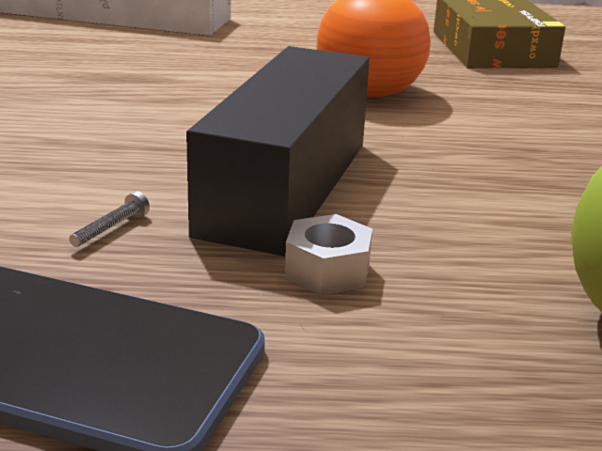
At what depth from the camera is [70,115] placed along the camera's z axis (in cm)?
50.1

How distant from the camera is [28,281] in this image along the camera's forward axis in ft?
1.090

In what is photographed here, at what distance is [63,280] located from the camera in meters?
0.334

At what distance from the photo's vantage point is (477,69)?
0.600m

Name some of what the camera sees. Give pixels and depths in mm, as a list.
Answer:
- nut [325,262]: 339 mm
- block [276,148]: 350 mm

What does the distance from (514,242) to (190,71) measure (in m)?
0.268

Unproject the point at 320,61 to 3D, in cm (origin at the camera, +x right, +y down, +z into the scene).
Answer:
(1.0, -8.1, 44.4)

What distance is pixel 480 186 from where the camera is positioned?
0.439m

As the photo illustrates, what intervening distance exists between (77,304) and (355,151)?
0.190m

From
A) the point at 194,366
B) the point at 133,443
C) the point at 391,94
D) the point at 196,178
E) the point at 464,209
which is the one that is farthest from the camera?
the point at 391,94

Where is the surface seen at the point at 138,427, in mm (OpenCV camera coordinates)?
(-48, 60, 264)

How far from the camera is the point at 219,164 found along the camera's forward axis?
0.361 m

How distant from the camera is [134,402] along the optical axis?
0.274m

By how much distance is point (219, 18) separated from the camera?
0.659 meters

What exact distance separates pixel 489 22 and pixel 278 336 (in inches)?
13.94

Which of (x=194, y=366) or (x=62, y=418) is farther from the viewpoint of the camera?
(x=194, y=366)

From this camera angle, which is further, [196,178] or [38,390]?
[196,178]

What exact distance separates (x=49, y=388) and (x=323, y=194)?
173 millimetres
